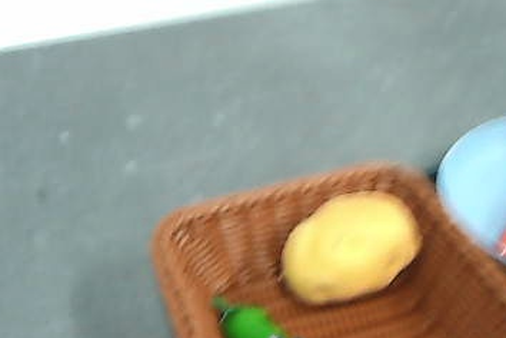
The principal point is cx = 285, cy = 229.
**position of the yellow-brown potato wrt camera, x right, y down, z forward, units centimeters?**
(3.9, 1.2, 39.7)

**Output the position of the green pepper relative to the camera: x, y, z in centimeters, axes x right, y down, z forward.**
(-2.2, 5.8, 38.3)

